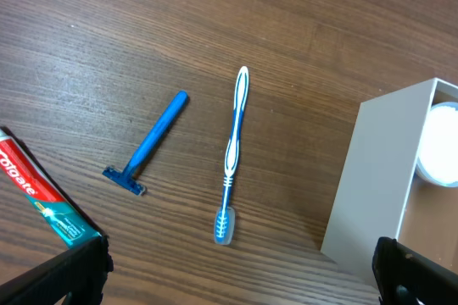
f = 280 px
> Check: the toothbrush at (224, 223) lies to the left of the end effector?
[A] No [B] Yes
B
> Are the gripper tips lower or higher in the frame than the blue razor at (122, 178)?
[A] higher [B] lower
B
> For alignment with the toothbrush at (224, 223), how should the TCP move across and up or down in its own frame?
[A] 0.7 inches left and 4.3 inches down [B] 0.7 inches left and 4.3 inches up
A
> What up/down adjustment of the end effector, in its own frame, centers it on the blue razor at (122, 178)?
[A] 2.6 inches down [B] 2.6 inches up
A
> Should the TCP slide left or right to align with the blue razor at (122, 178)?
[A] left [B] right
A
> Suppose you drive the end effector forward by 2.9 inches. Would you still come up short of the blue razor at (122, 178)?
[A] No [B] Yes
B
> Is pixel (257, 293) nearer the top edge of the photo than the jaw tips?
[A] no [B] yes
A
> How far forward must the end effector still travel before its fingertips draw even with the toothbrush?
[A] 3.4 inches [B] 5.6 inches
B
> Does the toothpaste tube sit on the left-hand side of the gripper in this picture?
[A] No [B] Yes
B
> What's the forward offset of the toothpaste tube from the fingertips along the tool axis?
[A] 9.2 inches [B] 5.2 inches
B
